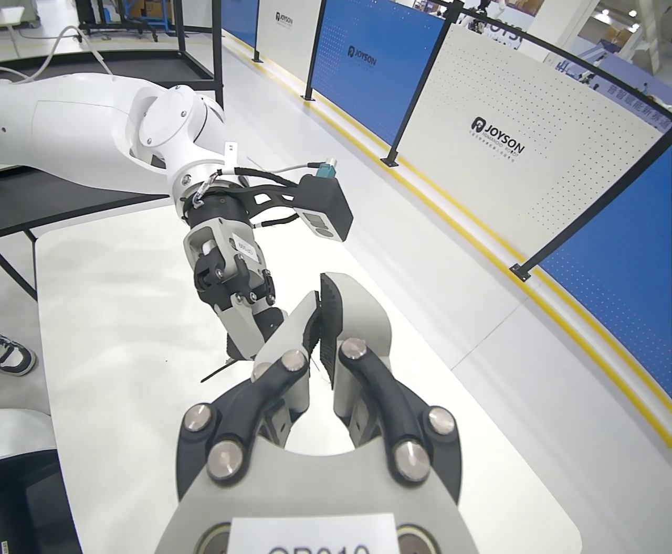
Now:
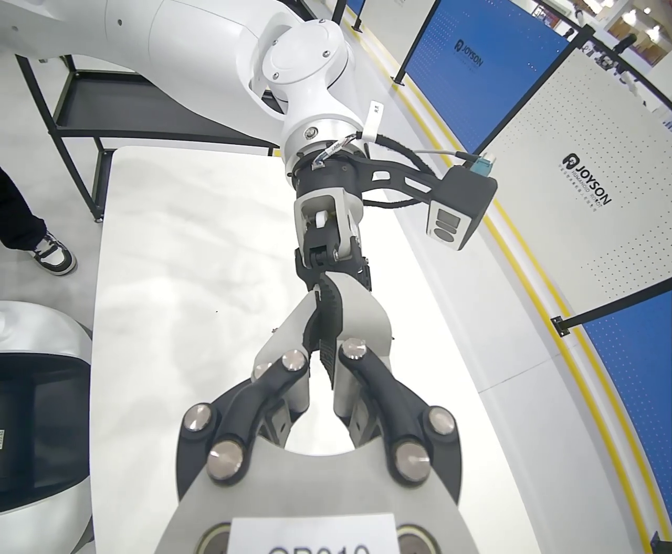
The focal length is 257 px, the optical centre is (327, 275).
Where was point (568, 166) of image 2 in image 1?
[477, 129]
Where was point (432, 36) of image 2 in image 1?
[328, 50]
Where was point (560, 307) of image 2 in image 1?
[514, 255]
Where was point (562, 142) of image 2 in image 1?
[466, 112]
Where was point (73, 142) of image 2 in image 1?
[4, 241]
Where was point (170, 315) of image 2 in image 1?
[128, 376]
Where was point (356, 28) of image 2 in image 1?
[256, 60]
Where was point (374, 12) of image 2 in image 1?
[270, 40]
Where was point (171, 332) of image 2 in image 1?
[133, 392]
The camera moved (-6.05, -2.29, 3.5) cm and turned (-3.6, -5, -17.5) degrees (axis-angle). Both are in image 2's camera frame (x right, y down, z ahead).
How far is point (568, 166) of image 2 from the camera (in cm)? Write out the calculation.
In image 1: (477, 129)
Lens distortion: too large to triangulate
Estimated depth ~ 133.7 cm
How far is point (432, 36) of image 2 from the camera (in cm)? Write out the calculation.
In image 1: (328, 50)
Lens distortion: too large to triangulate
Estimated depth ~ 188.5 cm
